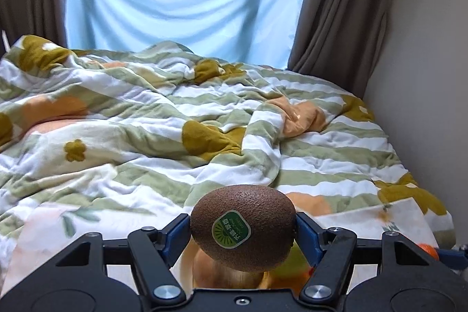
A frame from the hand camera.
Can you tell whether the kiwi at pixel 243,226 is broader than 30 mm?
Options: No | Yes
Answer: Yes
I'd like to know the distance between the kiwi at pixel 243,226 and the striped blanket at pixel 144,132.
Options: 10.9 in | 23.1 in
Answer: 23.1 in
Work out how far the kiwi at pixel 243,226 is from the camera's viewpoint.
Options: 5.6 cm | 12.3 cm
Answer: 12.3 cm
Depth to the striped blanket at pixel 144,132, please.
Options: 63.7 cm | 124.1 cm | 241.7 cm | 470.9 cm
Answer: 63.7 cm
